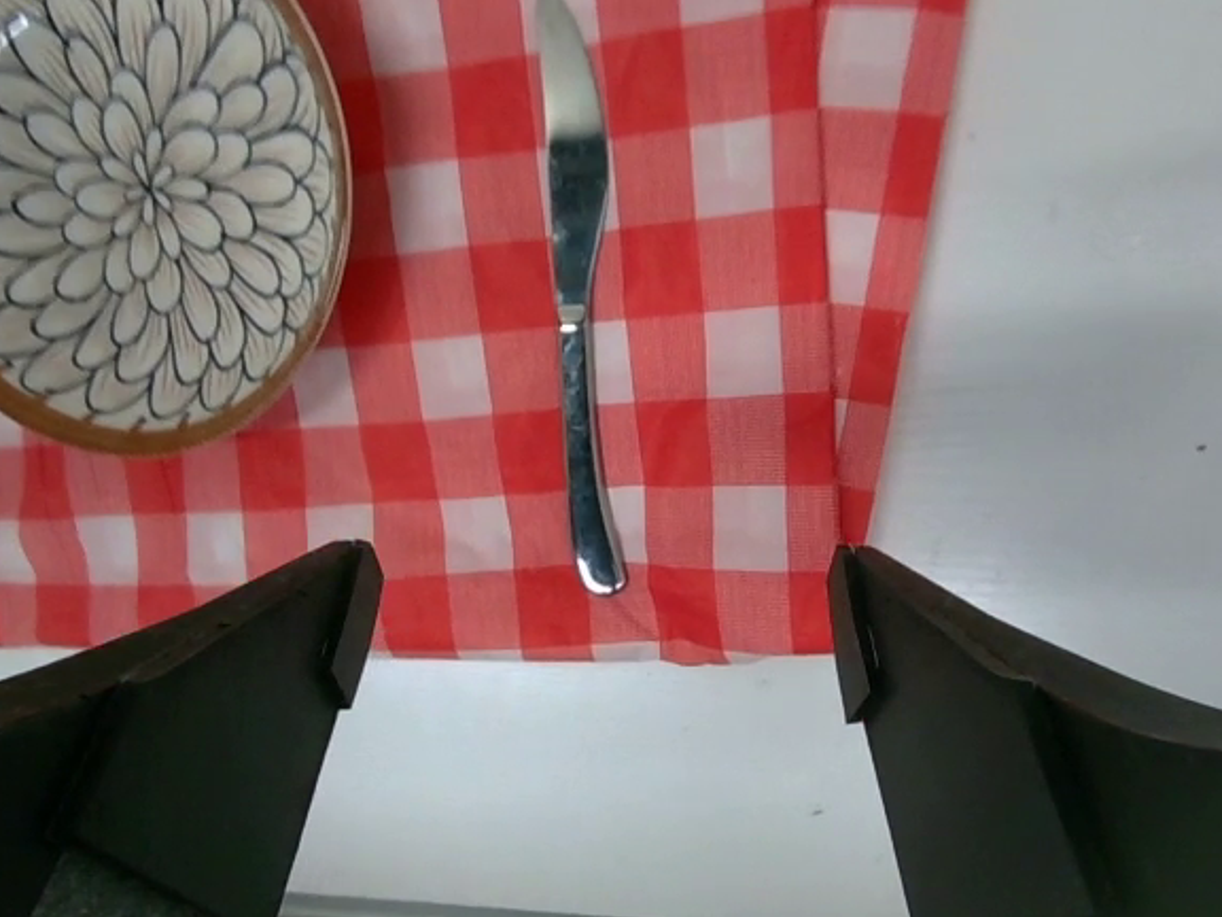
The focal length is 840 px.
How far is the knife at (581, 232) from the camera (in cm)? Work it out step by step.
Real size ≈ 21.4 cm
Edges: (567, 8), (605, 592)
Size in the image = √((605 - 567)² + (592 - 8)²) = 585 px
Depth = focal length · real size / size in the image = 840 · 21.4 / 585 = 30.7 cm
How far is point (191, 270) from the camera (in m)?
0.331
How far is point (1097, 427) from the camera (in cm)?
29.4
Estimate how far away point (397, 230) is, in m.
0.314
